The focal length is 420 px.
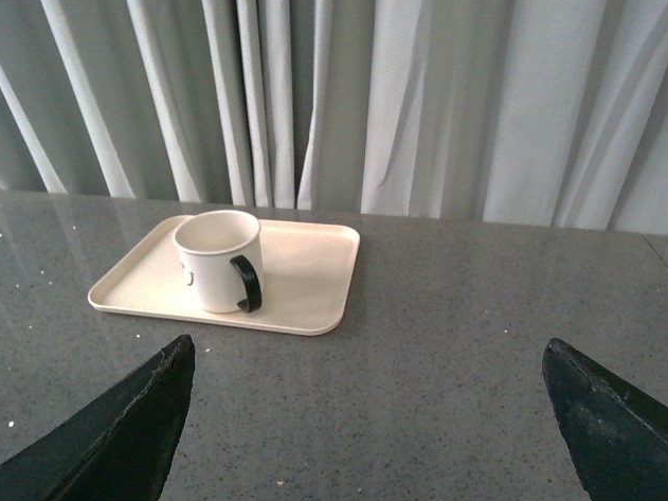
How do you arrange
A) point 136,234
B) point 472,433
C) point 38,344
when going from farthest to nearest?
point 136,234, point 38,344, point 472,433

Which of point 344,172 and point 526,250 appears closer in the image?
point 526,250

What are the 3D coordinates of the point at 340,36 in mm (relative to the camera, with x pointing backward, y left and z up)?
(-547, -8, 278)

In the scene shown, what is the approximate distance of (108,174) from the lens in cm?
74.2

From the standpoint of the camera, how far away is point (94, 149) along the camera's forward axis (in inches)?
29.18

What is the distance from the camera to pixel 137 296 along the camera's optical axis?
1.669ft

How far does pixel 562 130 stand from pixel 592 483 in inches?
21.83

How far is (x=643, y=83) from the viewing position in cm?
48.8

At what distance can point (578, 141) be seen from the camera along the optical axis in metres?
0.553

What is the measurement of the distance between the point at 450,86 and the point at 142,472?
57.0cm

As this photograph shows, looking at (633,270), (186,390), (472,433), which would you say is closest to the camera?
(186,390)

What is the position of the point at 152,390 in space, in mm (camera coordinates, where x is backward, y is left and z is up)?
(-78, 34, -26)

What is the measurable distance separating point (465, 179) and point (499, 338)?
0.282 m

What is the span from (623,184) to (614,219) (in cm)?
5.8

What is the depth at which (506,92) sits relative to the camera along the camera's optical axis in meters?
0.544

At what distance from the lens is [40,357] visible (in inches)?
16.76

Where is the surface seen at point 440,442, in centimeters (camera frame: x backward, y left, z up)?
(-33.8, -8.7, -15.6)

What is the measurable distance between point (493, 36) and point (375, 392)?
0.451m

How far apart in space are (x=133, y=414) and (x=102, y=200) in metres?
0.791

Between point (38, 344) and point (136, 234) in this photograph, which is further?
point (136, 234)

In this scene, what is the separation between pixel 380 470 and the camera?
31.9 centimetres

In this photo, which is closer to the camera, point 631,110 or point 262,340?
point 262,340

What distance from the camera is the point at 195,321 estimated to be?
0.464 meters
